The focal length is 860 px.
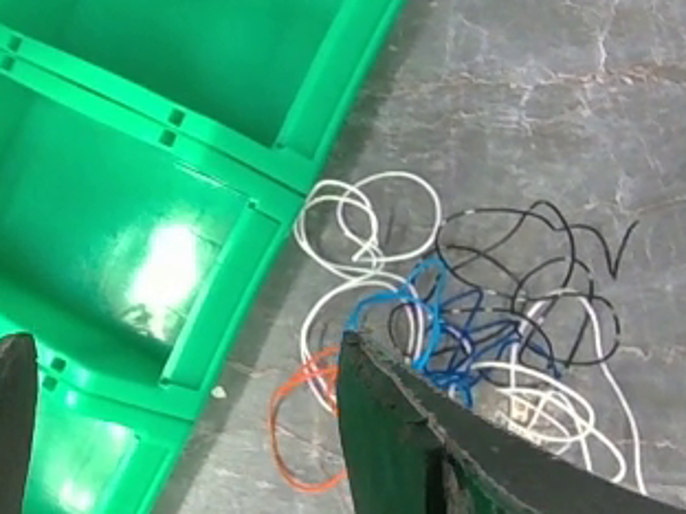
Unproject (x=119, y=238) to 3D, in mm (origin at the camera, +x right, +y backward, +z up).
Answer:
(-119, -448, 10)

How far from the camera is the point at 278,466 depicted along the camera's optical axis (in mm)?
433

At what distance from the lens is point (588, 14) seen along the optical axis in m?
0.428

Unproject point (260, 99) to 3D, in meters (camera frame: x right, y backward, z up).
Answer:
(-0.043, -0.442, 0.081)

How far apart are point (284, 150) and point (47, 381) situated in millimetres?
149

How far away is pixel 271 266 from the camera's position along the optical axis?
0.410 meters

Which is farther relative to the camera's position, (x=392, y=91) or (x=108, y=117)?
(x=392, y=91)

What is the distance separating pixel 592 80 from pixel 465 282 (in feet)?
0.366

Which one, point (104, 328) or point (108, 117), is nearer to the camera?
point (108, 117)

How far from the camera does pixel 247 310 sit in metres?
0.409

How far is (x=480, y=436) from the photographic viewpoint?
0.102 meters

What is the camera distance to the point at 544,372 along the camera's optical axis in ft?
1.381

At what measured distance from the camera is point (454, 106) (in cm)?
43.3

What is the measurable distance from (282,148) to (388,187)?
0.217 ft

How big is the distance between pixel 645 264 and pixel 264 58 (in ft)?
0.680

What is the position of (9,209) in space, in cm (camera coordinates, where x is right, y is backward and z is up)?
(-18.5, -45.6, 2.6)

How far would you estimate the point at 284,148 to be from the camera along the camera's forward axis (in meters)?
0.393

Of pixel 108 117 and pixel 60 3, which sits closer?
pixel 108 117

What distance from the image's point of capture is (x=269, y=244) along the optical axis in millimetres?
405

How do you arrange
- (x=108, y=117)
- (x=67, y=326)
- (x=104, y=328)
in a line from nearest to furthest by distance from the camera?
(x=108, y=117) → (x=67, y=326) → (x=104, y=328)

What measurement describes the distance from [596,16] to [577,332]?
0.149 m

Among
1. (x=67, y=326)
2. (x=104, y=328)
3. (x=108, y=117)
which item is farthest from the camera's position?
(x=104, y=328)

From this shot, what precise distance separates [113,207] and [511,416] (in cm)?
22.6
